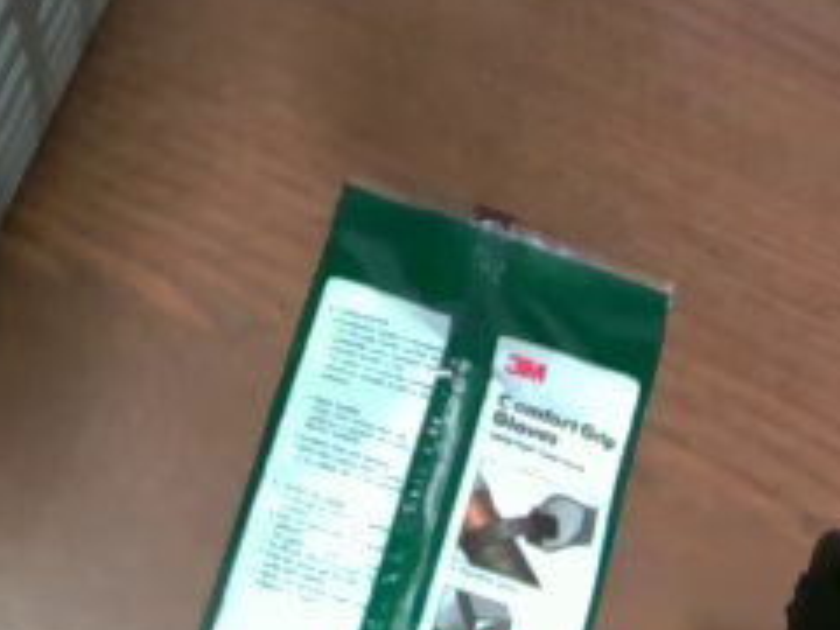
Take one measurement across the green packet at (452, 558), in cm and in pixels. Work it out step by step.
Physical span ≈ 13.5 cm
Edge pixels: (249, 493), (596, 605)
Span in the image = √((596 − 249)² + (605 − 493)²) = 365 px
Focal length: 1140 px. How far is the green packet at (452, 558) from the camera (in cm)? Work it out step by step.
Depth = focal length × physical span / span in the image = 1140 × 13.5 / 365 = 42.2 cm
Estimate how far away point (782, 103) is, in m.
0.49
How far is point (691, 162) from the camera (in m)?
0.48
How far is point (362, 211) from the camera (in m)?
0.46
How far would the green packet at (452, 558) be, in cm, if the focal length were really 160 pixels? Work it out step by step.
Depth = focal length × physical span / span in the image = 160 × 13.5 / 365 = 5.9 cm
